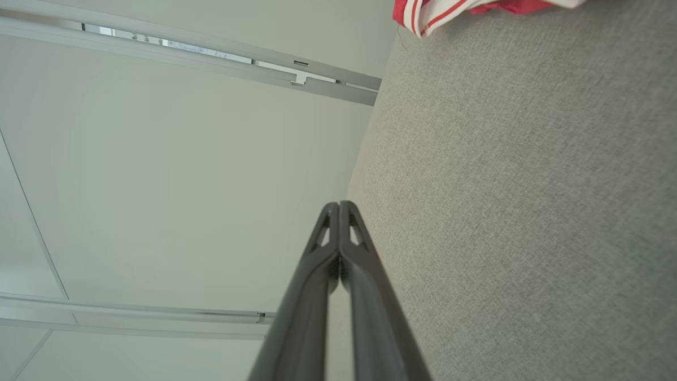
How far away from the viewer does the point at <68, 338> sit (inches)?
roughly 39.6 inches
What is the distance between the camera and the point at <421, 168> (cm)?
roughly 26.1 centimetres
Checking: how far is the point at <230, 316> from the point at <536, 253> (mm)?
roughly 1217 millimetres
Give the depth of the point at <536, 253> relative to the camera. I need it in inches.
roughly 6.0 inches
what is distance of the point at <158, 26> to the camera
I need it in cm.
roughly 56.7 centimetres
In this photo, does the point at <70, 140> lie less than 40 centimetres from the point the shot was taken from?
no
